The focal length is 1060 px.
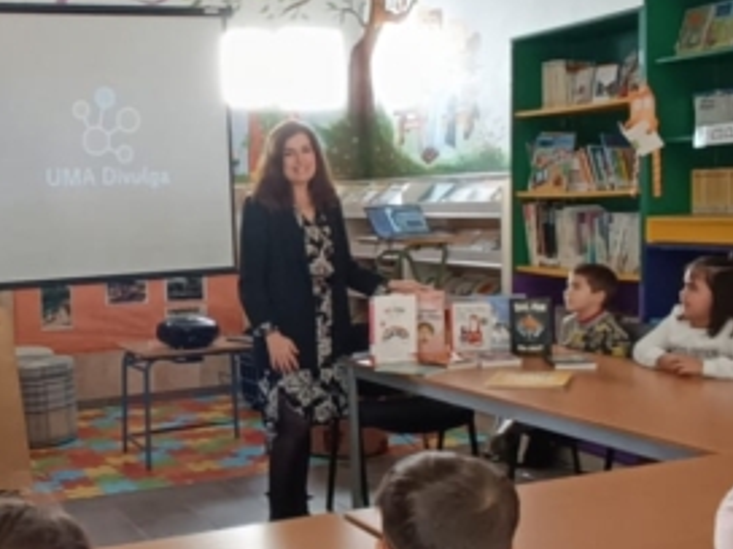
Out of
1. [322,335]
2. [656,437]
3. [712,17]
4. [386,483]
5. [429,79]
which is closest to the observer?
[386,483]

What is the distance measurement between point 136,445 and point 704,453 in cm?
375

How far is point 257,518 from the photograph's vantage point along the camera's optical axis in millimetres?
4406

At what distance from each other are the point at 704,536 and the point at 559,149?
3683 millimetres

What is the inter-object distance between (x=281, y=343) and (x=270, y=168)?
60 cm

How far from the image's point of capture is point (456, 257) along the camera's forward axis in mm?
6229

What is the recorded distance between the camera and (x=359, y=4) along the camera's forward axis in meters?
7.44

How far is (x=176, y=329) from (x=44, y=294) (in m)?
1.23

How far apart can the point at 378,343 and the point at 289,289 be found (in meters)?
0.35

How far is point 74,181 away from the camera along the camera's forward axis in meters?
6.04

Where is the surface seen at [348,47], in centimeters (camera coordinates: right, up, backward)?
(-16, 156, -749)

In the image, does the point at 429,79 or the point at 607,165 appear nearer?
the point at 607,165

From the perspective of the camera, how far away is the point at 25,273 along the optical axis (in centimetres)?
593

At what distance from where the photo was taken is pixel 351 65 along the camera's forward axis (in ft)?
24.4

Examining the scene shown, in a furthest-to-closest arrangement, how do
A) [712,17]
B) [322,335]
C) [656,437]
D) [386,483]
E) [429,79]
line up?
[429,79] → [712,17] → [322,335] → [656,437] → [386,483]

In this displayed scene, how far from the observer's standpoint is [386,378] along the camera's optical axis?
3657 mm

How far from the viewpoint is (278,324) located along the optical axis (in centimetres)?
370

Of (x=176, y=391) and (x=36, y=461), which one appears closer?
(x=36, y=461)

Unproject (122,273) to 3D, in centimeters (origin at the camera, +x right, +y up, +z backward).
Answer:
(-147, 1, -620)

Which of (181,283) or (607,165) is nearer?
(607,165)

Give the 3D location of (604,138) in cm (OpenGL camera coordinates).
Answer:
(109, 64, -537)

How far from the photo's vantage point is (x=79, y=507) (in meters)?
4.60

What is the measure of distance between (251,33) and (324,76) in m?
0.60
